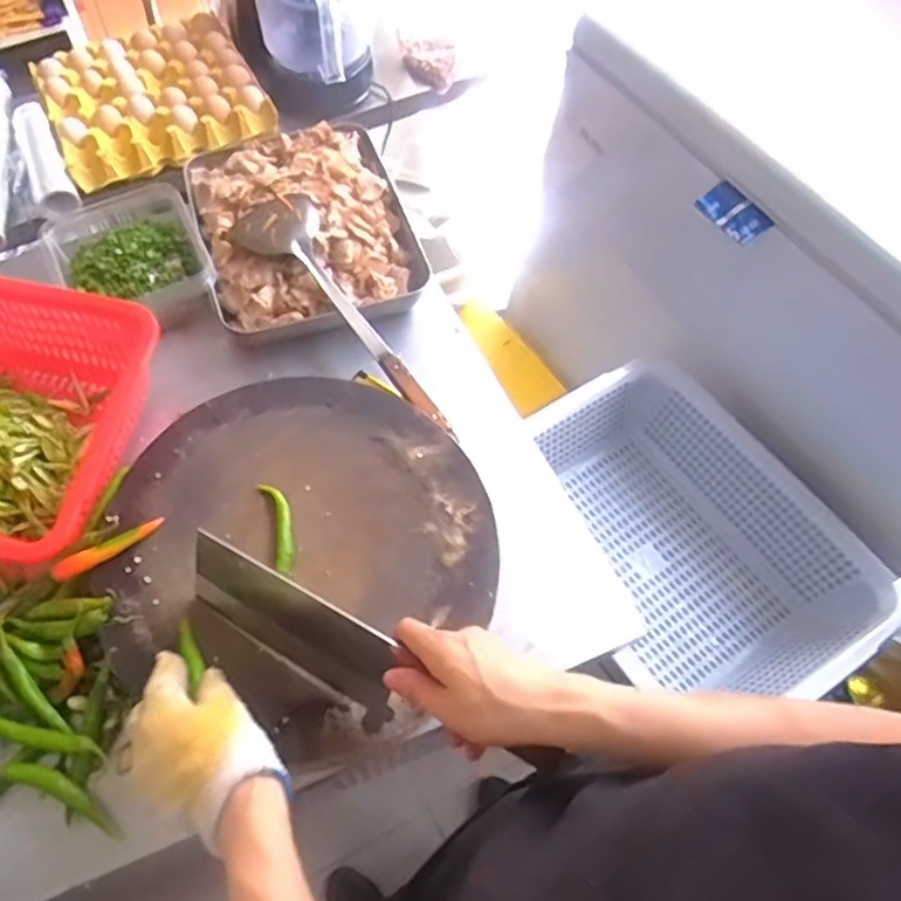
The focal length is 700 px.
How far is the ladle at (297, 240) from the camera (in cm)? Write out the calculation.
Edges: (233, 229), (453, 432)
Physical size ~ 31.7 cm
Size in pixels = sqrt((453 - 233)**2 + (432 - 229)**2) = 299 px
Distance from the camera = focal length * physical size / size in pixels = 700 * 31.7 / 299 = 74.2 cm
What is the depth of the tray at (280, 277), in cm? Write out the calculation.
Edges: (212, 298), (422, 246)
Physical size ~ 25.5 cm
Size in pixels = sqrt((422 - 212)**2 + (298 - 246)**2) = 216 px
Distance from the camera = focal length * physical size / size in pixels = 700 * 25.5 / 216 = 82.6 cm
